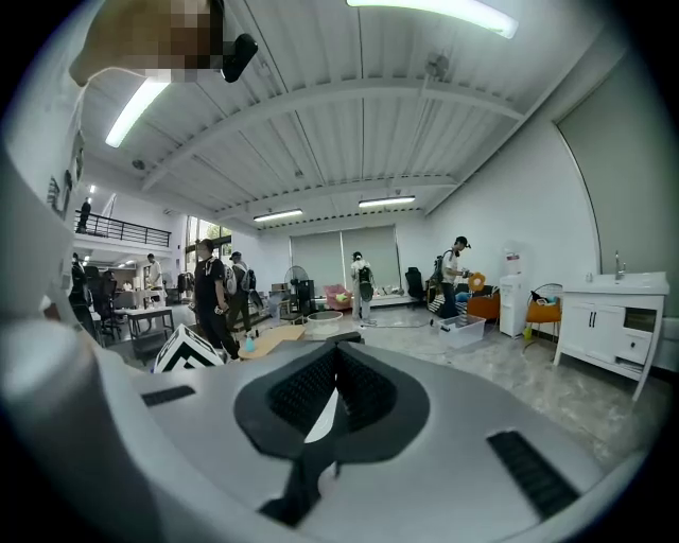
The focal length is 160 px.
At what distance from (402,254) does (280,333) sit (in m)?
3.875

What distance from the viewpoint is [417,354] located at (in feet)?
5.725

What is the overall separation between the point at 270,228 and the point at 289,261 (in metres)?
1.303

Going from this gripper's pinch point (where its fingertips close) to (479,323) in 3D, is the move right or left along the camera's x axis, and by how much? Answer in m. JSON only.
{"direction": "right", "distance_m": 1.899}

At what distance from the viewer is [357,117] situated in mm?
1442

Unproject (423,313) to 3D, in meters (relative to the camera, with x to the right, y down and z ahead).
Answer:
(1.932, 1.114, 3.357)

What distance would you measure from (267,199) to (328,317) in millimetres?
2690

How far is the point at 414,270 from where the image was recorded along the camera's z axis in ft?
13.632

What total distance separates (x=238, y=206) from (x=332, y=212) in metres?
2.403

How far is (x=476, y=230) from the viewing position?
2457 mm

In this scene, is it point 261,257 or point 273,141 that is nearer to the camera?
point 273,141

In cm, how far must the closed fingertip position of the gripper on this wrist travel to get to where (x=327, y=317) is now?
292.0

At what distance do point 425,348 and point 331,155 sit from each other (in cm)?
304.6

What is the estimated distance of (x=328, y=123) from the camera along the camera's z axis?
1.516 meters

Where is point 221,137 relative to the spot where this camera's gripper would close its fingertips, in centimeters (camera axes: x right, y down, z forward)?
(-128.1, -144.0, 109.6)

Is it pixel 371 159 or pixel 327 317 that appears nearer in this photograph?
pixel 371 159

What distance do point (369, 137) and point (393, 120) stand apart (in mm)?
388

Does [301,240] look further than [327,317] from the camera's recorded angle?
Yes

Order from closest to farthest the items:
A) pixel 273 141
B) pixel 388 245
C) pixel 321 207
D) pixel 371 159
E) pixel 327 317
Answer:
1. pixel 273 141
2. pixel 371 159
3. pixel 327 317
4. pixel 321 207
5. pixel 388 245

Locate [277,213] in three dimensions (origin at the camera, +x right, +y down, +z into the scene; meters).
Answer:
(-1.348, -1.110, 3.219)

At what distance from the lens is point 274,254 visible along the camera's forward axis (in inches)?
193.84

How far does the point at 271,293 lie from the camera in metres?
4.398

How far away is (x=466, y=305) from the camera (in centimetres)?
221.4

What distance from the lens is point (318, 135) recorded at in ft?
5.539

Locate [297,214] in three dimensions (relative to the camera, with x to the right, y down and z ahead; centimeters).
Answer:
(-116.2, -138.2, 417.8)

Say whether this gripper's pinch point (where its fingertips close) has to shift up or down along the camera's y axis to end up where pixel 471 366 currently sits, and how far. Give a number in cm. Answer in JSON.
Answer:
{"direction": "down", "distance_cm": 102.0}

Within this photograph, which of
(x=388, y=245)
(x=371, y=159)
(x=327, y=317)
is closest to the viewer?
(x=371, y=159)
